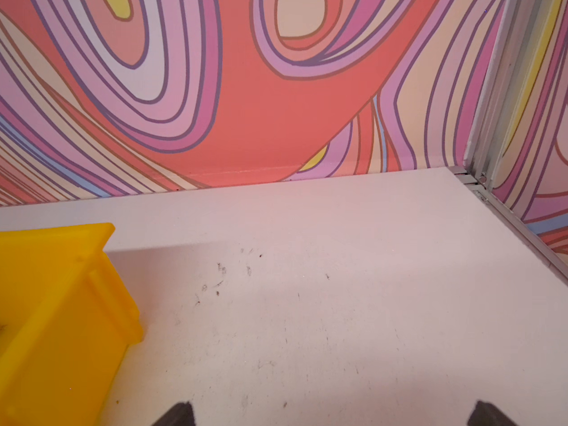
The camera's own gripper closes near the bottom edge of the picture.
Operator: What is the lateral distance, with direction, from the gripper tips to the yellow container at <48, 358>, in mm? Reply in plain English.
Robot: The arm's lateral step to align the jaws with the yellow container at <48, 358> is 130mm to the left.
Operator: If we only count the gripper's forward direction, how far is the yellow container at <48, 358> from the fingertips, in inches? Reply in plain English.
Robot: Along the gripper's pointing direction, the yellow container at <48, 358> lies ahead of the fingertips by 1.7in.
